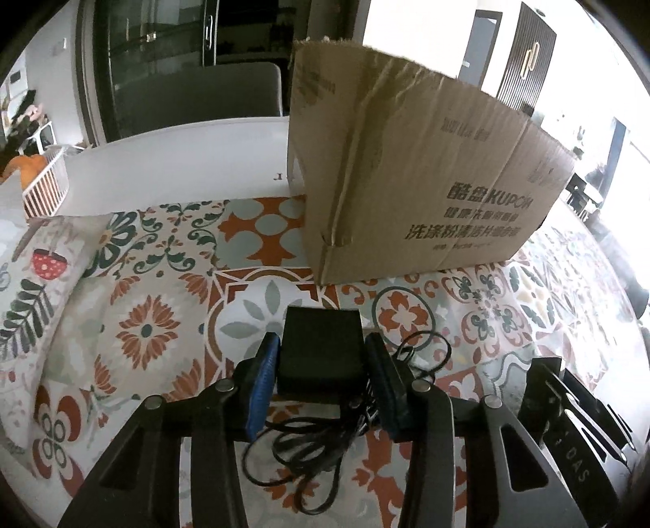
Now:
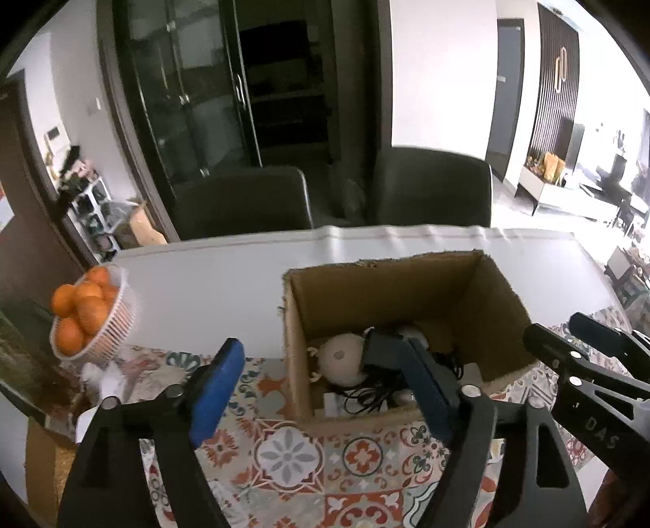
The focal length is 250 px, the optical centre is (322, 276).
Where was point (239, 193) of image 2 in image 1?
[207, 85]
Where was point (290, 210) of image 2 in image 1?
[260, 101]
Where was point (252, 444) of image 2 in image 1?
[206, 313]
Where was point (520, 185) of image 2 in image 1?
hidden
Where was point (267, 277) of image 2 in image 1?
[234, 142]
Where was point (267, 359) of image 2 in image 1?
[233, 200]
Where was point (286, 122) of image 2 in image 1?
hidden
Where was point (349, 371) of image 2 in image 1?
hidden
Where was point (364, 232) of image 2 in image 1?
hidden
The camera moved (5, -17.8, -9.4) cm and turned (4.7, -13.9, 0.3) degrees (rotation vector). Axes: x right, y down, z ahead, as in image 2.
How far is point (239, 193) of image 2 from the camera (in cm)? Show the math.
Same point in image 1: (207, 85)
Lens distortion: too large to triangulate
Depth: about 55.3 cm
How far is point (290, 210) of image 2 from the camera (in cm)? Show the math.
Same point in image 1: (260, 101)
Lens distortion: too large to triangulate
Depth: about 56.0 cm
